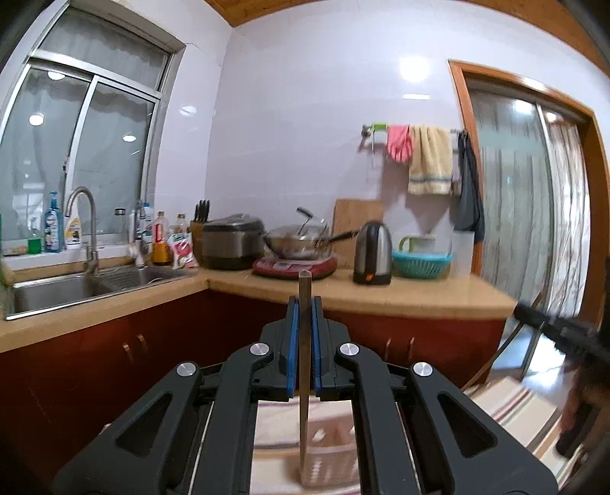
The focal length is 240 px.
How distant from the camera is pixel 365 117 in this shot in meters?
1.15

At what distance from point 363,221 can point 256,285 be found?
25.34 inches

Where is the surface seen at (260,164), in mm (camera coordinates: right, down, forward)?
(-283, -511, 1388)

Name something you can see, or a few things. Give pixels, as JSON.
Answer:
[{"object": "brown chopstick", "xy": [304, 380]}, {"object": "pink perforated utensil basket", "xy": [327, 461]}]

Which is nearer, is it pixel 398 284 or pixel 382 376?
pixel 382 376

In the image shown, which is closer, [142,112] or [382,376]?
[382,376]

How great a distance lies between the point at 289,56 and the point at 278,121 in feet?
1.88

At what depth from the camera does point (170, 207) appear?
4.136 ft

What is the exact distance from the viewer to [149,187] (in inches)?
45.43

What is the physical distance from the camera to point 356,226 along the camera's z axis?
3.837 ft

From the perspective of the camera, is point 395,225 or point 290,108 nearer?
point 395,225

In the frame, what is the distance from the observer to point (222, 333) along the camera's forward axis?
34.40 inches

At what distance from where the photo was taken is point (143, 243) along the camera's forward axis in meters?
0.96

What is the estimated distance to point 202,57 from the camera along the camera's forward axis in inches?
48.80

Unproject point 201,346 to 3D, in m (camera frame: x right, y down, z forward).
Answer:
(-0.414, 0.396, 0.803)

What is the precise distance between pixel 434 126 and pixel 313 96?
741mm

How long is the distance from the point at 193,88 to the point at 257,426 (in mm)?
1875

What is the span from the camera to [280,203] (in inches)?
53.30
